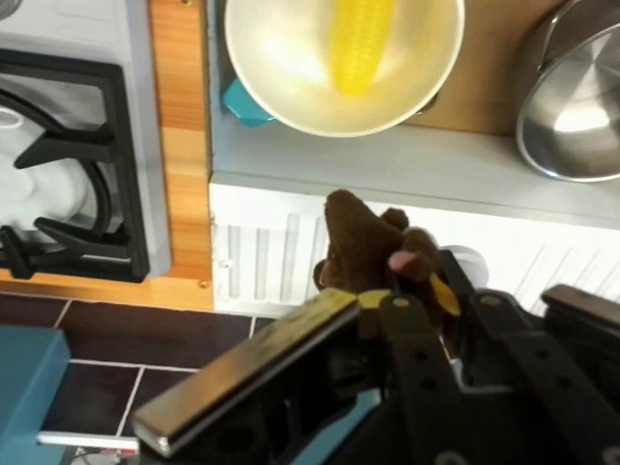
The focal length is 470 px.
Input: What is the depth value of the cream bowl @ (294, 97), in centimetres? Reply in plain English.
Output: 28.0 centimetres from the camera.
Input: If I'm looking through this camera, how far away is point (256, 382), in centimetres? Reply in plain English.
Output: Somewhere near 9.6 centimetres.
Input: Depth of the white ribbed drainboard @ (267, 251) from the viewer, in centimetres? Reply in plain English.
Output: It's about 31.3 centimetres away.
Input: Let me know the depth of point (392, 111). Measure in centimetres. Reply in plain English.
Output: It's about 28.3 centimetres away.
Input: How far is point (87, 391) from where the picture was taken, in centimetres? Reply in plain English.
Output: Somewhere near 30.8 centimetres.
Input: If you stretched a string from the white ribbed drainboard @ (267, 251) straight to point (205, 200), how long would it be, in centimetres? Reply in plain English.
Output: The distance is about 5.3 centimetres.
